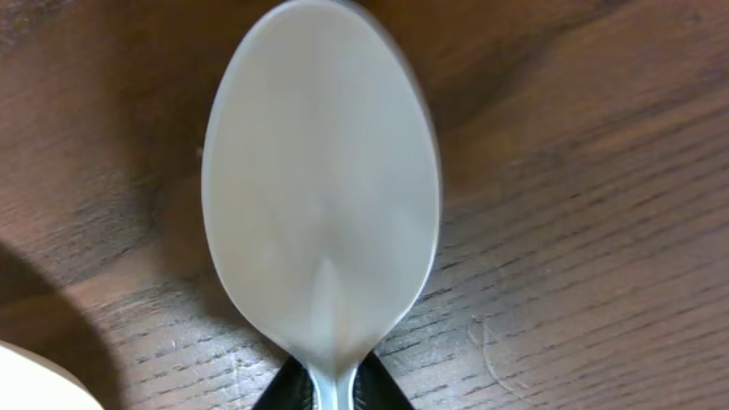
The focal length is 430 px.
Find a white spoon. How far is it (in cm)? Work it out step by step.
Location: (323, 223)
Edges: (205, 226), (439, 226)
Size in pixels = 439 - 205 = 234 px
Real size ~ 4.3 cm
Depth = focal length * real size / size in pixels = 430 * 4.3 / 234 = 7.9 cm
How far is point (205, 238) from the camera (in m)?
0.081
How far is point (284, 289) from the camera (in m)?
0.082
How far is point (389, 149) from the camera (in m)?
0.071
